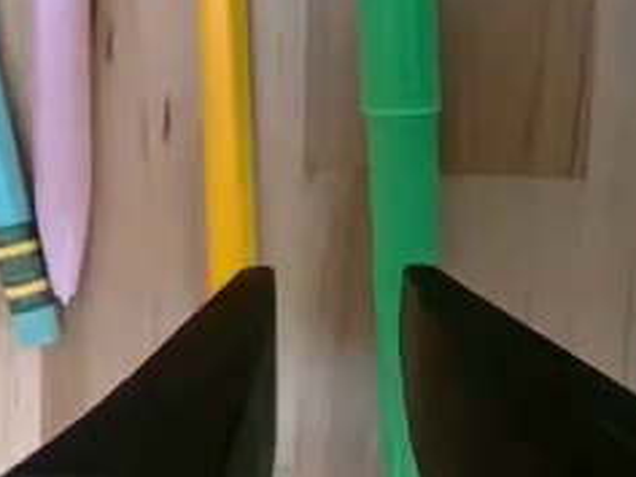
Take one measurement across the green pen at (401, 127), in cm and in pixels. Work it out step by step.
Actual size ≈ 1.1 cm
Endpoints: (364, 129), (440, 125)
Size in pixels = √((440 - 364)² + (129 - 125)²) = 76 px
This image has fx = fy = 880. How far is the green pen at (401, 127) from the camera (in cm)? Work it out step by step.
Distance from the camera = focal length · actual size / size in pixels = 880 · 1.1 / 76 = 12.7 cm
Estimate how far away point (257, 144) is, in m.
0.142
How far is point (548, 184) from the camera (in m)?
0.137
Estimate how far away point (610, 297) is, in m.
0.137
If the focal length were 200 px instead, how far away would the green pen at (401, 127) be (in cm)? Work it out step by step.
Distance from the camera = focal length · actual size / size in pixels = 200 · 1.1 / 76 = 2.9 cm
